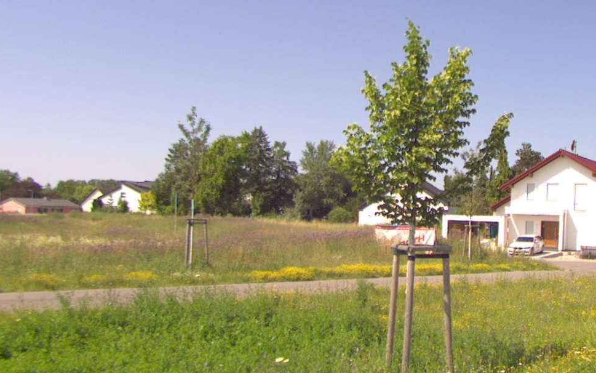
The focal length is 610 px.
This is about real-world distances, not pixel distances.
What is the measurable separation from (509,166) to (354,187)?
72.5 metres

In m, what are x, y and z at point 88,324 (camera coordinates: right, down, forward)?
(-3.24, 2.09, 9.89)

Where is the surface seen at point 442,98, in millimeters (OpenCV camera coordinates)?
(1686, -984, 7008)

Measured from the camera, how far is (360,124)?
6745mm

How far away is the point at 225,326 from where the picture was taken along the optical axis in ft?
32.9

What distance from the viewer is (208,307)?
10.9 m

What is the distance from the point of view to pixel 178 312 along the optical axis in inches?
419

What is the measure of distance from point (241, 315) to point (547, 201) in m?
45.1

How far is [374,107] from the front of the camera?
700 centimetres

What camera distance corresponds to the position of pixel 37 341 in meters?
8.67

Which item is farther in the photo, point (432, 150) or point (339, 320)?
point (339, 320)

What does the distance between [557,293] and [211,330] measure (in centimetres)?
964

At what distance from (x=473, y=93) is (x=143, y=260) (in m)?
18.2

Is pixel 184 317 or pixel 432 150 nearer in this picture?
pixel 432 150

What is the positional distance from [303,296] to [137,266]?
7400mm

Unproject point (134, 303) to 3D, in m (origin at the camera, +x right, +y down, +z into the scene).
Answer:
(-2.84, 1.98, 11.04)

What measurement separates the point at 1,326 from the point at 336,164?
555 centimetres

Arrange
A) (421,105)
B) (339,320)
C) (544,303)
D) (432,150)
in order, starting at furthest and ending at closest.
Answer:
(544,303)
(339,320)
(421,105)
(432,150)

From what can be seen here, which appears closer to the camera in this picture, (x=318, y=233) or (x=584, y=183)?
(x=318, y=233)

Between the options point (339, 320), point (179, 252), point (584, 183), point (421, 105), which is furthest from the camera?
point (584, 183)

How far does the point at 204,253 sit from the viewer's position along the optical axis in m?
23.6

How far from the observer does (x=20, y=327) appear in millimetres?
9317

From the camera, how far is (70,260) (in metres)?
18.7
